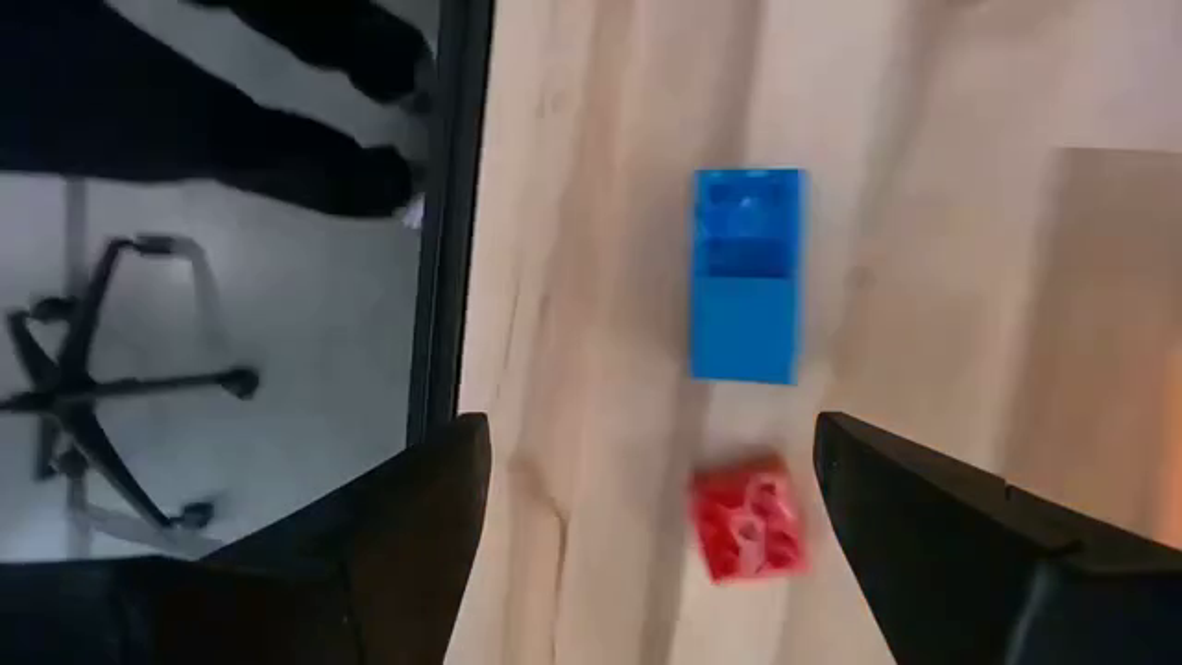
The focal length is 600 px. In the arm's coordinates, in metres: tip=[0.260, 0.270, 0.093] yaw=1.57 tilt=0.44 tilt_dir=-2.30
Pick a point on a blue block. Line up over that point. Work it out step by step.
Blue block: at (748, 202)
Spot straight below the gripper: (721, 379)
Gap right in the picture ≈ 0.008 m
Gap up in the picture ≈ 0.052 m
Picture right, in the arm's axes = (cos(yaw), sin(yaw)) = (cos(1.57), sin(1.57)) = (0.001, 1.000)
Picture up, in the arm's axes = (-sin(yaw), cos(yaw)) = (-1.000, 0.001)
Move = gap right · picture right + gap up · picture up = 0.008 · (0.001, 1.000) + 0.052 · (-1.000, 0.001) = (-0.052, 0.008) m
Target = tip + move = (0.260, 0.270) + (-0.052, 0.008) = (0.208, 0.278) m
Length of the move = √((-0.052)² + 0.008²) = 0.053 m
Lined up before moving (within 0.02 m)? 0.053 ≥ 0.02, so no
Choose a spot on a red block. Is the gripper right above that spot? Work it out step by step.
Red block: at (745, 514)
Spot straight below the gripper: (721, 379)
Gap right in the picture ≈ 0.007 m
Gap up in the picture ≈ -0.044 m
Picture right, in the arm's axes = (cos(yaw), sin(yaw)) = (cos(1.57), sin(1.57)) = (0.001, 1.000)
Picture up, in the arm's axes = (-sin(yaw), cos(yaw)) = (-1.000, 0.001)
Move = gap right · picture right + gap up · picture up = 0.007 · (0.001, 1.000) + (-0.044) · (-1.000, 0.001) = (0.044, 0.007) m
Target = tip + move = (0.260, 0.270) + (0.044, 0.007) = (0.304, 0.277) m
Length of the move = √(0.044² + 0.007²) = 0.045 m
Lined up (within 0.02 m)? 0.045 ≥ 0.02, so no
